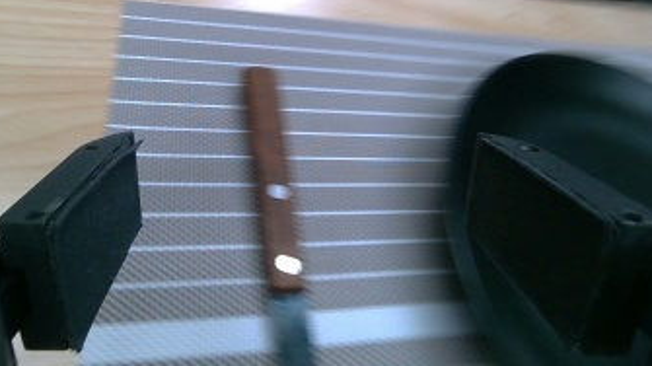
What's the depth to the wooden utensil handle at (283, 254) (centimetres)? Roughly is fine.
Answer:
The camera is 16 cm from the wooden utensil handle at (283, 254).
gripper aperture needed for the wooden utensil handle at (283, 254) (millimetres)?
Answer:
I'd estimate 13 mm.
